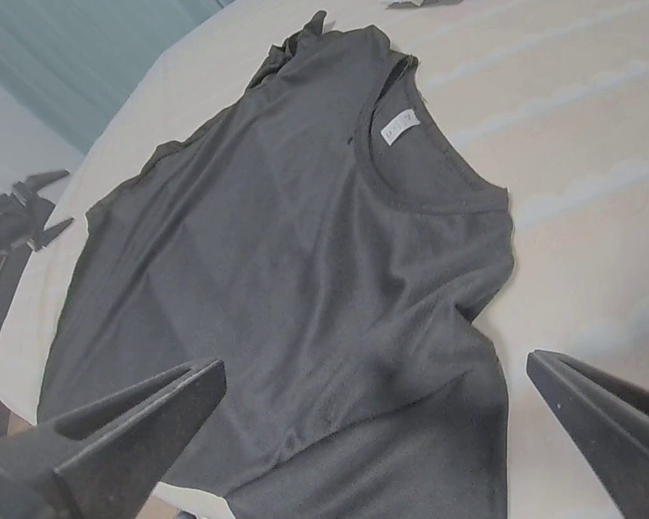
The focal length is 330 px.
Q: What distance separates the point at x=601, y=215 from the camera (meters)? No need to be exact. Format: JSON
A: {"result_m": 0.14}
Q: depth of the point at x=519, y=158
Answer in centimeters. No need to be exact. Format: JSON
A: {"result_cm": 17}
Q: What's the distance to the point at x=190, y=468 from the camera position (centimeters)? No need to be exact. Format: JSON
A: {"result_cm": 21}
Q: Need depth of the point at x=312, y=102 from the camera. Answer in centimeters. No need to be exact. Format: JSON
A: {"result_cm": 31}
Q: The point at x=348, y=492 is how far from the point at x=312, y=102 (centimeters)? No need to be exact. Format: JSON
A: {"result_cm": 32}
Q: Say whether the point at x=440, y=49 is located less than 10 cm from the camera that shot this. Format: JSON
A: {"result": false}
